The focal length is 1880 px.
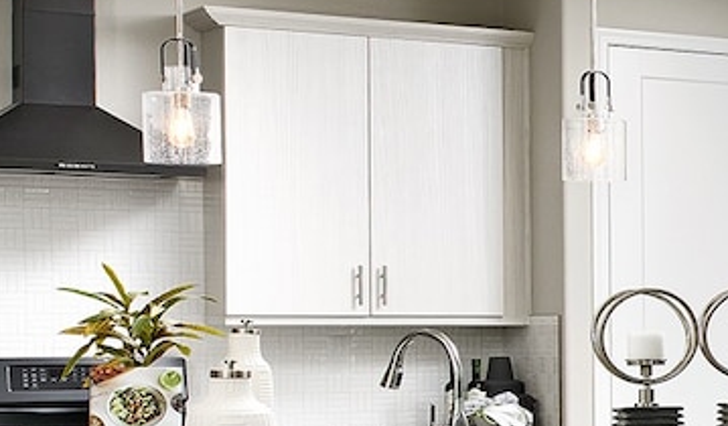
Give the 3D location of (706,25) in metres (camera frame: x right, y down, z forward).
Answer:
(1.23, -0.67, 6.78)

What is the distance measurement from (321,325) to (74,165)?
1098 mm

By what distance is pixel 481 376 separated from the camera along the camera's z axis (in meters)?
6.57

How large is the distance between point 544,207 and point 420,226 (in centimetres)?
47

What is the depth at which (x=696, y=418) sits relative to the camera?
668cm

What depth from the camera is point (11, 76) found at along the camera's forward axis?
19.2 ft

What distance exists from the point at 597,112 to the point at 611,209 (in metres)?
1.69

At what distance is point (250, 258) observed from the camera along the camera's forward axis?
5984 mm

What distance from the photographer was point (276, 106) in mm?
6063

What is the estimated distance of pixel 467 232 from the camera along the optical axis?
6.39 m

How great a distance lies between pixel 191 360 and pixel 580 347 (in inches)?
52.0

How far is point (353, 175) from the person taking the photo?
619cm

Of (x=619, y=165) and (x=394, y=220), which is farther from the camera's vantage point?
(x=394, y=220)

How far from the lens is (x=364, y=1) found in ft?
21.2

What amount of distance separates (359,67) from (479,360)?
115 cm

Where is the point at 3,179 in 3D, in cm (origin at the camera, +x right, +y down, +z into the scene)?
(-113, -10, 585)

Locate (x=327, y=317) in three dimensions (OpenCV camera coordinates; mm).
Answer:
(-119, 341, 6118)

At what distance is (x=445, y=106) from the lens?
251 inches

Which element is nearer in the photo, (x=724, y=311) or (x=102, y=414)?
(x=102, y=414)

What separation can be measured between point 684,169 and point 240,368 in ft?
9.43
